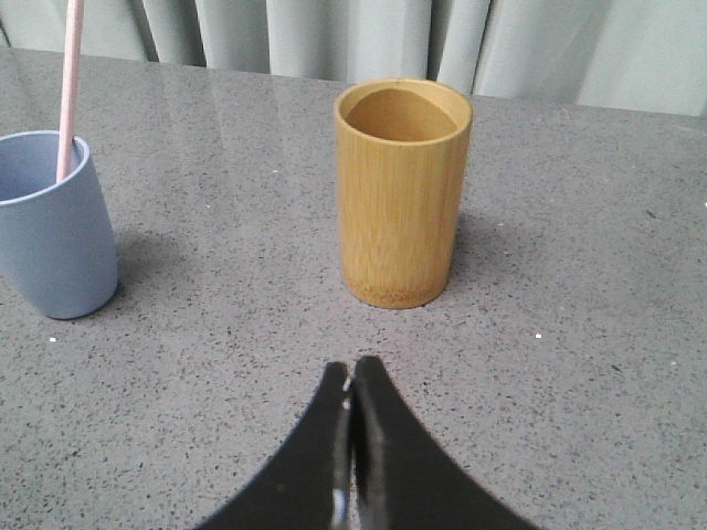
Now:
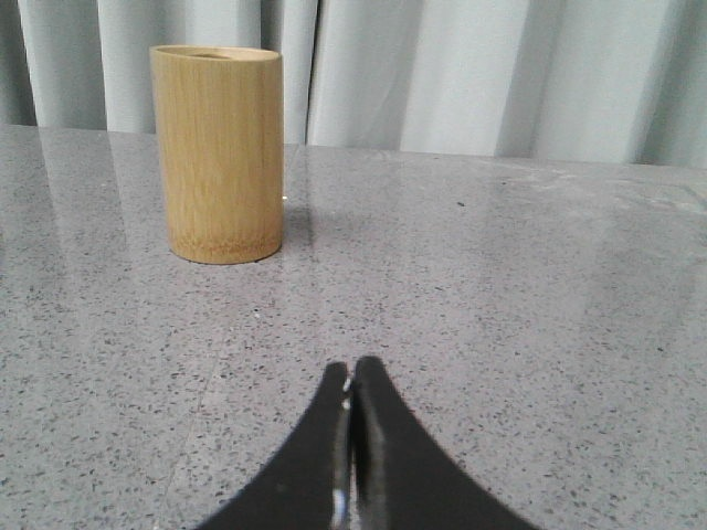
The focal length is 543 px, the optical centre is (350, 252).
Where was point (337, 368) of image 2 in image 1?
on the gripper
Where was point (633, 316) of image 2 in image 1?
out of view
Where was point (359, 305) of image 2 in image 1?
[528, 387]
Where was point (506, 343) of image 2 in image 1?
[684, 468]
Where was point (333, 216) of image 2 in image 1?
[501, 232]
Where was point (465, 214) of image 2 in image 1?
[655, 234]
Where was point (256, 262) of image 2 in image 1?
[423, 306]
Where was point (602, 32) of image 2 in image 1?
out of view
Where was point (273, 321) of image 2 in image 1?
[441, 403]
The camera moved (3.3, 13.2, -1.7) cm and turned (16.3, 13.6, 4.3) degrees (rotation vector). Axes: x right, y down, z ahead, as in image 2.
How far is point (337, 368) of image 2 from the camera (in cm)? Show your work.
Match in image 1: it moves with the camera, so can't triangulate
Depth ≈ 10.9 cm
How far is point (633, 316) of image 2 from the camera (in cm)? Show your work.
Match in image 1: out of view, so can't triangulate
Depth ≈ 32.9 cm
